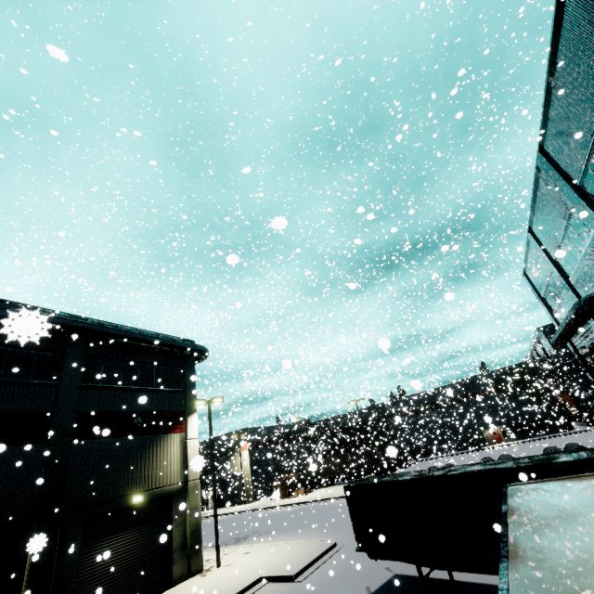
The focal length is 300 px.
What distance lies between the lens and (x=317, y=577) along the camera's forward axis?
46.2 feet

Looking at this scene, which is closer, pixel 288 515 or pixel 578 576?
pixel 578 576

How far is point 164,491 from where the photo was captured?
18.2 metres

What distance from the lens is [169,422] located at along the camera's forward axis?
19547 mm

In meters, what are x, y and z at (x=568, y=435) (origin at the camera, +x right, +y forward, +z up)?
(39.08, 42.75, -19.97)

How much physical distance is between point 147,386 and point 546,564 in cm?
2192

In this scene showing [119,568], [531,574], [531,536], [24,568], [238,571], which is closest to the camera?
[531,574]

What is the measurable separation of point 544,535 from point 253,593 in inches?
653

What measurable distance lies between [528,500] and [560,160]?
1492 cm

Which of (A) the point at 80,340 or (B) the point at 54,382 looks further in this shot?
(A) the point at 80,340

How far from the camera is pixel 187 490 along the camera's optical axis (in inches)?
758

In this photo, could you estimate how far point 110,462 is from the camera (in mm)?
16516

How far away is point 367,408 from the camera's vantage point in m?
62.4

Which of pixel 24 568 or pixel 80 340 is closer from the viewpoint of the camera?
pixel 24 568

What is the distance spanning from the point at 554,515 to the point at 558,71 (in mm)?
13999

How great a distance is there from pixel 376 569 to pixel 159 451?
1376cm

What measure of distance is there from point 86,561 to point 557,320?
3440 cm

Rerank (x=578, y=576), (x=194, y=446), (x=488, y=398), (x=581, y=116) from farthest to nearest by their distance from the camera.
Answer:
(x=488, y=398) > (x=194, y=446) > (x=581, y=116) > (x=578, y=576)

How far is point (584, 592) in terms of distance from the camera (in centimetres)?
195

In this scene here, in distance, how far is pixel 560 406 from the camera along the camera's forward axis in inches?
1861

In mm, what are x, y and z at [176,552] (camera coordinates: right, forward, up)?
(-7025, 17359, -14945)

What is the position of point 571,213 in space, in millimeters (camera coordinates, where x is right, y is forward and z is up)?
(13152, 14242, 4028)

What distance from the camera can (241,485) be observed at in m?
48.9
